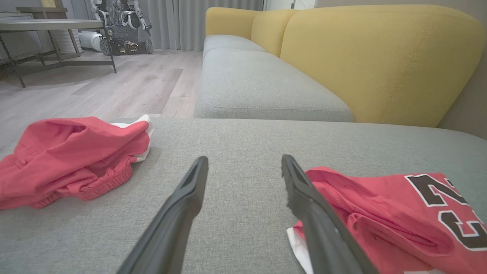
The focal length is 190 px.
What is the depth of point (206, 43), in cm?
206.0
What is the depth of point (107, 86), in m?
1.530
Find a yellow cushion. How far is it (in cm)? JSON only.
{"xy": [391, 55], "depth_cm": 57.4}
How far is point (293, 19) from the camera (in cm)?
129.7
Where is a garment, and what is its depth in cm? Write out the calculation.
Location: (71, 158)
Edges: (74, 118), (77, 197)
Size in the image = √((77 − 74)² + (197 − 118)²) = 79 px
True size ≈ 8.8 cm
Depth = focal length × true size ÷ size in the image = 190 × 8.8 ÷ 79 = 21.2 cm
